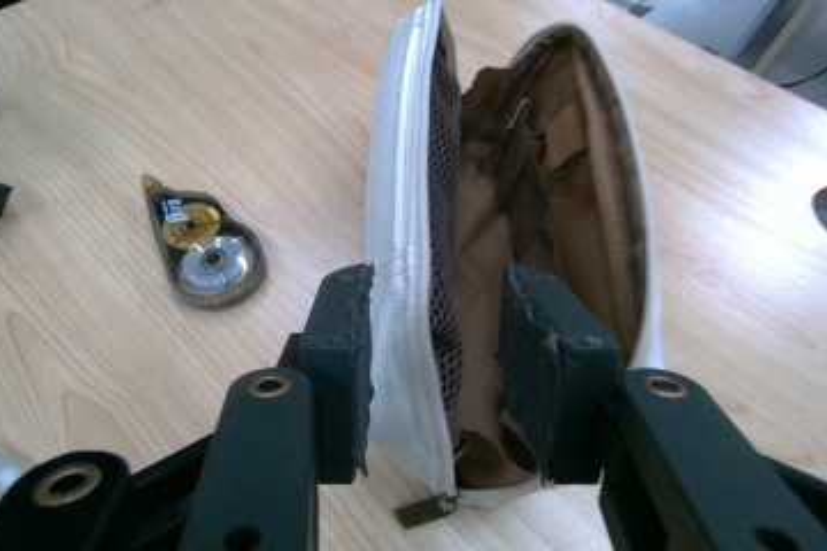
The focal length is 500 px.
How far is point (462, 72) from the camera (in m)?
0.358
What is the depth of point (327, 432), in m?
0.076
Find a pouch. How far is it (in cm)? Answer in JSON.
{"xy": [511, 203], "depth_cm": 27.3}
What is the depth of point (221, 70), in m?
0.353
